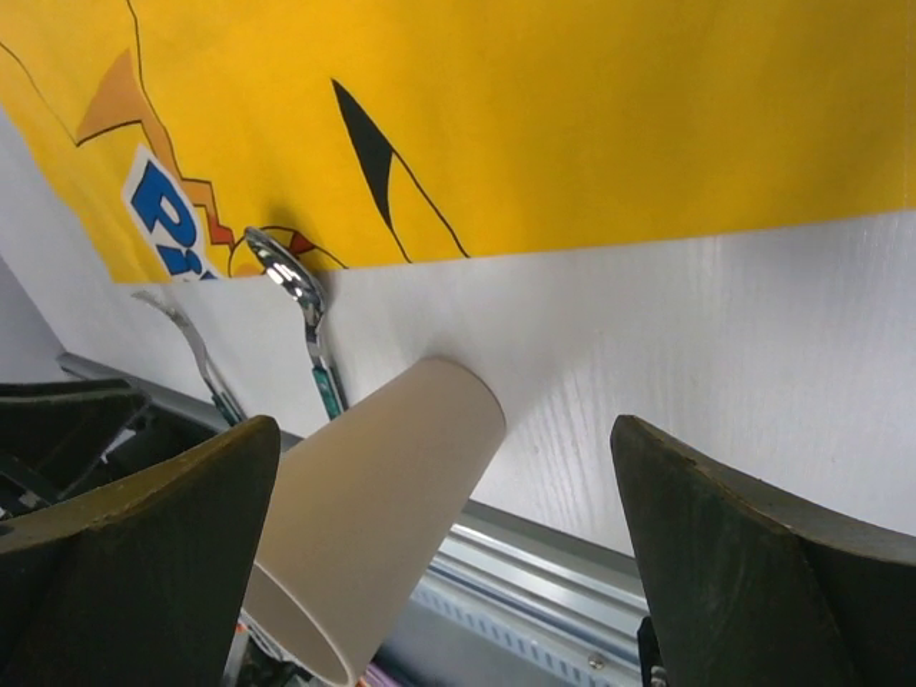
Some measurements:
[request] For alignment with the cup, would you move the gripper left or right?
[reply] Left
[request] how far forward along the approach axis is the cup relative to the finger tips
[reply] 1.2 centimeters
